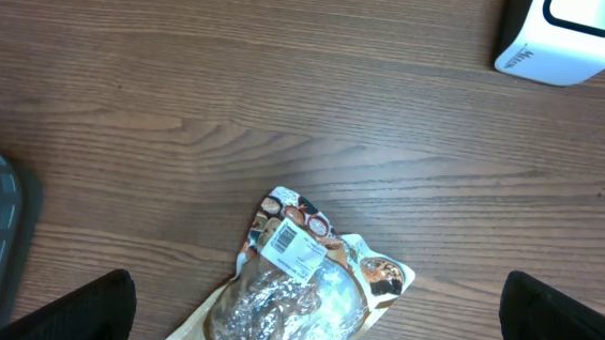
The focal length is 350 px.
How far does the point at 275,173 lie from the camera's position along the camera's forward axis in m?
0.35

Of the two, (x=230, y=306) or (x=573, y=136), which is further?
(x=573, y=136)

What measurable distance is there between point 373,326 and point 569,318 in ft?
0.97

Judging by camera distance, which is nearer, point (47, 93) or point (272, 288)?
point (272, 288)

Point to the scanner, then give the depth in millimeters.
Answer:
[569,22], 289 millimeters

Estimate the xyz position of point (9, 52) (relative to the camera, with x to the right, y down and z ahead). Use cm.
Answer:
(-30.5, -12.2, 36.7)

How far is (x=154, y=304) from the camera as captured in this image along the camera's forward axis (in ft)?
1.12

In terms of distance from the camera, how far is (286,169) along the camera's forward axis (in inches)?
13.81

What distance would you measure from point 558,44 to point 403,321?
0.951 feet

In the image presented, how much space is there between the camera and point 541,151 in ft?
1.14

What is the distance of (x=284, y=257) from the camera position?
30.9 centimetres

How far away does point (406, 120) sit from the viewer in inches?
13.86

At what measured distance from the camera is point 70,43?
36.7 cm

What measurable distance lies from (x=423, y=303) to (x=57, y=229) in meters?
0.37

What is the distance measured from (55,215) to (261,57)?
0.26 metres

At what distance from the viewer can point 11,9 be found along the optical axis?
37.1 cm

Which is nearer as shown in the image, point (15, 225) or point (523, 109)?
point (15, 225)

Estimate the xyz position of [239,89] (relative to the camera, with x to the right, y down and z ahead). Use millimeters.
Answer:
(-64, -83, 359)

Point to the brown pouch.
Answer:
(302, 296)
